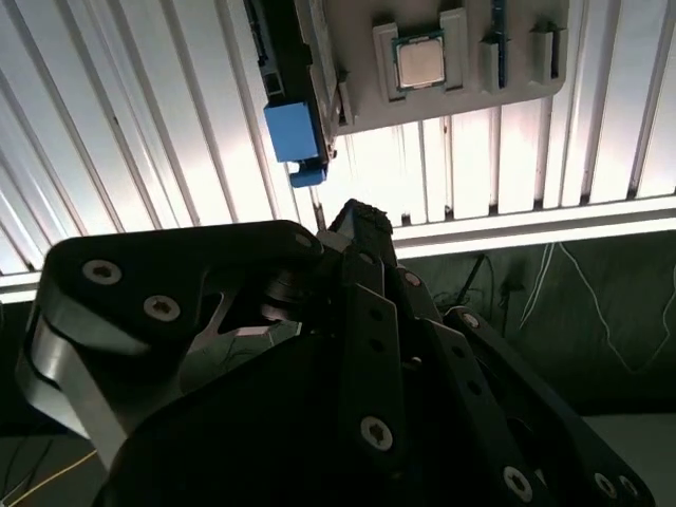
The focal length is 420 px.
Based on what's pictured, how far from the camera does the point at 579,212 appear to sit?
0.381 m

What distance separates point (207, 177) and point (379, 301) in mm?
321

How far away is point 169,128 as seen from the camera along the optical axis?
361 millimetres

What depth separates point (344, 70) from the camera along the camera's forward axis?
1.048ft

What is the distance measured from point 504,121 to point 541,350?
57.81 inches

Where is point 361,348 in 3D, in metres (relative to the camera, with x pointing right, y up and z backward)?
(0.005, -0.019, -0.081)

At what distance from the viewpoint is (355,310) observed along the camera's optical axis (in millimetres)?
92

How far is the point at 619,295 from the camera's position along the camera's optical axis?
1439mm

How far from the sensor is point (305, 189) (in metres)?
0.385

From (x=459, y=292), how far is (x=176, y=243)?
1.356m

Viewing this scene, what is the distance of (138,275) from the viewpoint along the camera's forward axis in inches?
2.98

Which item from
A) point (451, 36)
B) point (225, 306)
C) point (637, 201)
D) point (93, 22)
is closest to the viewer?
point (225, 306)

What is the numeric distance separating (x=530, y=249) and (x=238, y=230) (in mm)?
1423

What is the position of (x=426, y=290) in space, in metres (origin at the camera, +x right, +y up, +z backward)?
(0.027, -0.012, -0.125)

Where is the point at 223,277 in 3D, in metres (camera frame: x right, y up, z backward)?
(-0.025, -0.006, -0.092)

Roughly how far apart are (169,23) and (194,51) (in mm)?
25

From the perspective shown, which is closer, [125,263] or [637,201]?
[125,263]

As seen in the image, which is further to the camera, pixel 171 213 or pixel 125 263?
pixel 171 213

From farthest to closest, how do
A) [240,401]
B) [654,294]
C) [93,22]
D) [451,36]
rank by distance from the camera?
[654,294] > [93,22] > [451,36] > [240,401]

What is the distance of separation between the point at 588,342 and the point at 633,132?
1.465m

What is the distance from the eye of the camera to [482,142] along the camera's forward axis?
353 millimetres

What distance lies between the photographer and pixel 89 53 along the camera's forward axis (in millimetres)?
331

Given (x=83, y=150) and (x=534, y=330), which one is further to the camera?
(x=534, y=330)
